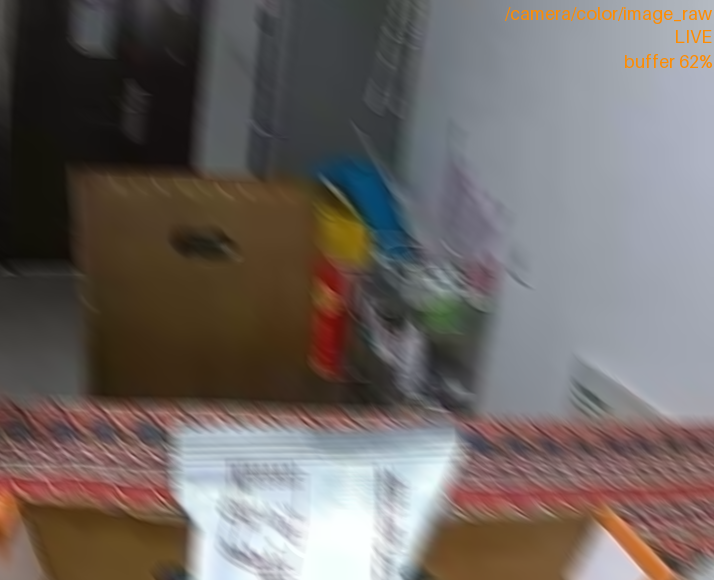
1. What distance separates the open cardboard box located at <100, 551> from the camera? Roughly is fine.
0.4 meters
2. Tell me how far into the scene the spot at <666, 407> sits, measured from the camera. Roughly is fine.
1.4 meters
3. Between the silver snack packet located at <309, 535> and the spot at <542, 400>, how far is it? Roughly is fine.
1.8 meters
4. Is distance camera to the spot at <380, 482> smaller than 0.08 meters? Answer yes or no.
no
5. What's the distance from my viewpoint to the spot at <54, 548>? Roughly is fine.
0.4 meters
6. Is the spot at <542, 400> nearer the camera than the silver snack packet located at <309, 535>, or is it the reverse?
the silver snack packet located at <309, 535>
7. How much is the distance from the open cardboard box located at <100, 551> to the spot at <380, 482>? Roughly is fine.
0.3 meters
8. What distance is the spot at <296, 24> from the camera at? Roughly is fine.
3.0 meters
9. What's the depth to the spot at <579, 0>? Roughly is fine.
1.8 meters
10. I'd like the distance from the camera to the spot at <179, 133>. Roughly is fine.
4.7 meters
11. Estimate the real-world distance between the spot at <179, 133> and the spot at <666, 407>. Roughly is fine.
3.9 meters
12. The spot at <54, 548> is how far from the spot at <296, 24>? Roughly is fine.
2.9 meters
